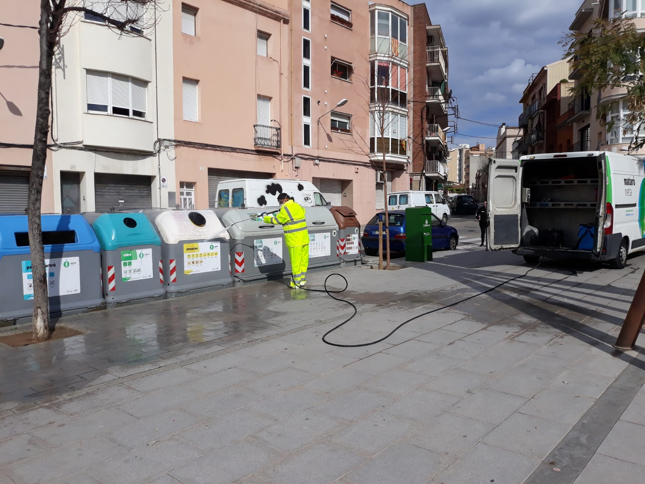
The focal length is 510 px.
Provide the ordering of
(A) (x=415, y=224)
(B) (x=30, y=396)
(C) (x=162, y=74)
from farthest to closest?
(C) (x=162, y=74)
(A) (x=415, y=224)
(B) (x=30, y=396)

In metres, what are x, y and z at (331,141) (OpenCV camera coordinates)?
(0.44, -5.14, 26.09)

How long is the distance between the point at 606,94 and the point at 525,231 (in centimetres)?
2091

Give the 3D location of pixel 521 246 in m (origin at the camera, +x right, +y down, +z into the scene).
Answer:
(4.79, 0.10, 12.26)

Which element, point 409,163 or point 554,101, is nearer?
point 409,163

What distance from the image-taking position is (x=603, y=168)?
10.4 metres

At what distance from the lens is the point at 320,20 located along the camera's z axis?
24906 mm

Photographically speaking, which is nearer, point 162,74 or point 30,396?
point 30,396

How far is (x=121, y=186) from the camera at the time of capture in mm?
17344

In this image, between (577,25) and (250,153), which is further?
(577,25)

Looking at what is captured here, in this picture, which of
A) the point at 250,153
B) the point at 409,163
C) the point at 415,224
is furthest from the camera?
the point at 409,163

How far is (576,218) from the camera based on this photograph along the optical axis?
12.6 m

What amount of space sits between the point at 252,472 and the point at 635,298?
4.47 meters

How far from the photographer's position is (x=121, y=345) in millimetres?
6109

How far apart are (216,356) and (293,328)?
55.4 inches

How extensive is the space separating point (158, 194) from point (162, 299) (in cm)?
1022

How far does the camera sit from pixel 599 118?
12.5m

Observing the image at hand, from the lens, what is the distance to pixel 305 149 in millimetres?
24250

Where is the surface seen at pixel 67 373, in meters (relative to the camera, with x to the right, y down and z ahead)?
(-2.58, 1.33, 5.15)

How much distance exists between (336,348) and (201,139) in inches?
594

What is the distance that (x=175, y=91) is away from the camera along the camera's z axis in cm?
1831

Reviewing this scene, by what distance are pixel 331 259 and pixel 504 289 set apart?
420 cm

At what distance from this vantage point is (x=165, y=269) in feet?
29.0
